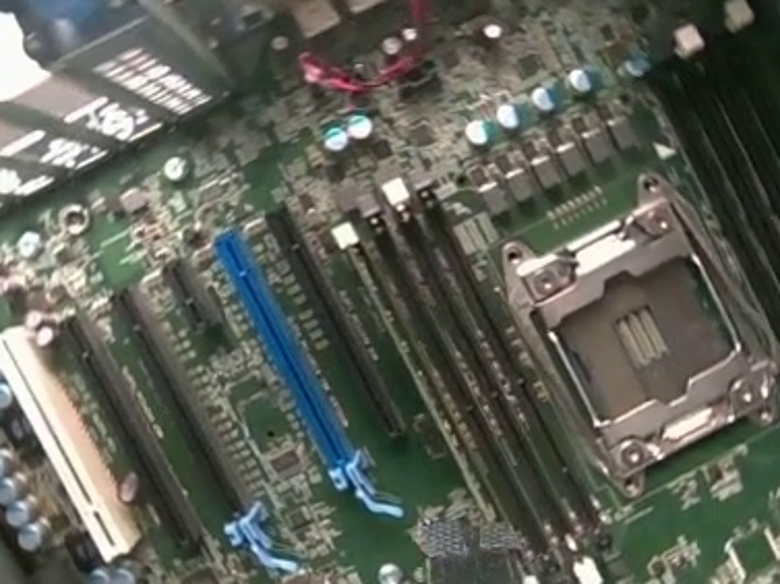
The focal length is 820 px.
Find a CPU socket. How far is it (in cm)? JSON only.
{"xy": [634, 313], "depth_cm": 29.6}
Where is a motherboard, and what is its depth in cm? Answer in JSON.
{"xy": [551, 293], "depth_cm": 28.9}
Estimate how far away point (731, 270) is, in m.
0.298
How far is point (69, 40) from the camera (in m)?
0.180
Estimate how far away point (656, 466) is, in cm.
29.8
